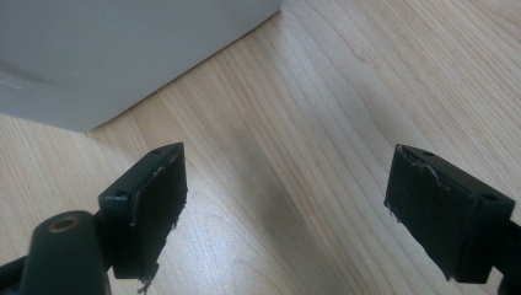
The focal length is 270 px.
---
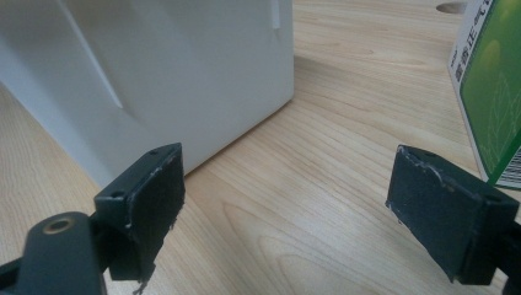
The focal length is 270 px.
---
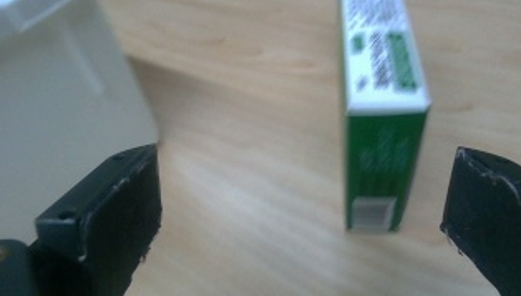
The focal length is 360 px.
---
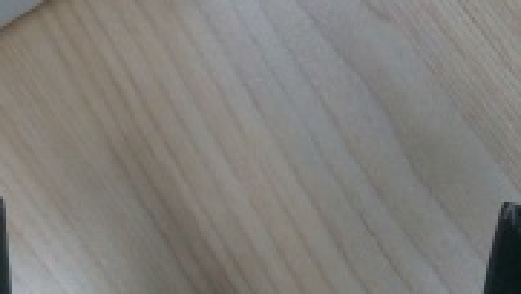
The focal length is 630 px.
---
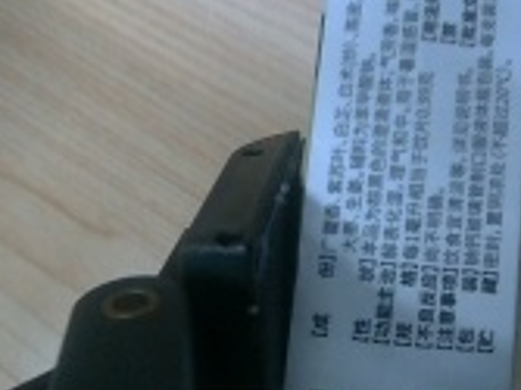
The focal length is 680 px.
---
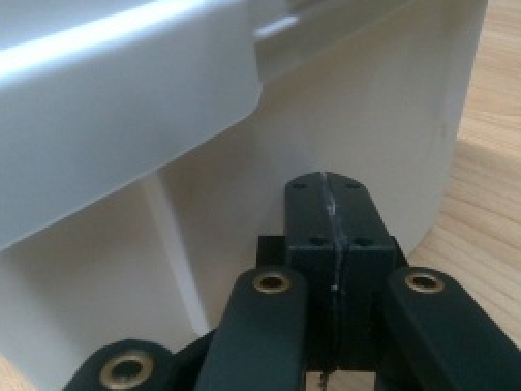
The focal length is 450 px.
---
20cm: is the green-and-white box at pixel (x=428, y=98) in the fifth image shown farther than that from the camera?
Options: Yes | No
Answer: No
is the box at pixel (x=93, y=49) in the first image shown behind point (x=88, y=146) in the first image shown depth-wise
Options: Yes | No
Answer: No
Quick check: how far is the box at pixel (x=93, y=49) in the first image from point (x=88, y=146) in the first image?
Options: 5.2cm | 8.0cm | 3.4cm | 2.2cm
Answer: 8.0cm
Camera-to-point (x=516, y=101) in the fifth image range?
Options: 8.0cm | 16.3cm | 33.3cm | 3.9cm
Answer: 8.0cm
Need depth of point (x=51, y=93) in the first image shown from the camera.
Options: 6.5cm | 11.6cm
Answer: 11.6cm
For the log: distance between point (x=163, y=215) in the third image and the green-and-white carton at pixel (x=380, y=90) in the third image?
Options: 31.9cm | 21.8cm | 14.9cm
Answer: 14.9cm
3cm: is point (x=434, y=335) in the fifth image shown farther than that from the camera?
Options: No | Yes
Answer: Yes
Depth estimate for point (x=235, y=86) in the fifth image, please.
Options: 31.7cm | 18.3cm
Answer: 18.3cm
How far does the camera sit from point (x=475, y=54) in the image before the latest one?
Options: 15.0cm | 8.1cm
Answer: 8.1cm
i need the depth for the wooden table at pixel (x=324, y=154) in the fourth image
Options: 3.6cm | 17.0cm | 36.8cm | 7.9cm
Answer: 17.0cm
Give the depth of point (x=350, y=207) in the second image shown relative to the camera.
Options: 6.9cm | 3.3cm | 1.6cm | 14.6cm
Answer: 14.6cm
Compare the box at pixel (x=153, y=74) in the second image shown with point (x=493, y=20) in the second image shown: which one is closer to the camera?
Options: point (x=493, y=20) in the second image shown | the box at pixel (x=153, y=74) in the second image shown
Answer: the box at pixel (x=153, y=74) in the second image shown
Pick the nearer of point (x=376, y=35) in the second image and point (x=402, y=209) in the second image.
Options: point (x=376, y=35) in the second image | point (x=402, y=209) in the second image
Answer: point (x=402, y=209) in the second image
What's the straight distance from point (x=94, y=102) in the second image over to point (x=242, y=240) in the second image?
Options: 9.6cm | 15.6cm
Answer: 9.6cm
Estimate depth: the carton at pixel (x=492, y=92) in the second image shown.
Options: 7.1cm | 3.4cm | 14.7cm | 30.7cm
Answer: 14.7cm
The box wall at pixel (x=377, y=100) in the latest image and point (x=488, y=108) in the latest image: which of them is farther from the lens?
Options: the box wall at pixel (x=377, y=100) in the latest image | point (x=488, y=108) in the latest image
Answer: point (x=488, y=108) in the latest image
